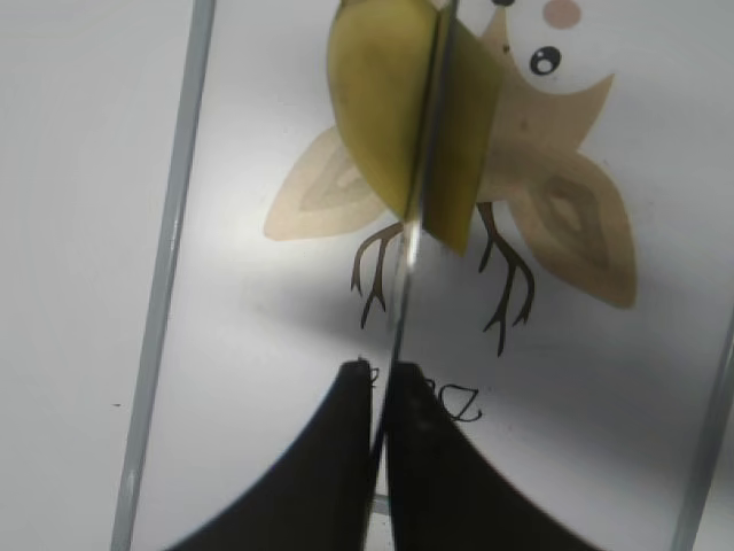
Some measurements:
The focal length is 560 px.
- Measure the straight-line distance from the point at (224, 94) to the point at (469, 429). (in centimeters)
= 15.4
- Estimate depth: the point at (514, 387). (in centimeters)
= 21.3
- What is the distance between the camera and the point at (548, 158), in centimeters?
= 19.9
- What's the length of the vector from the point at (514, 387) to the point at (645, 451), in centimeters?
= 5.5
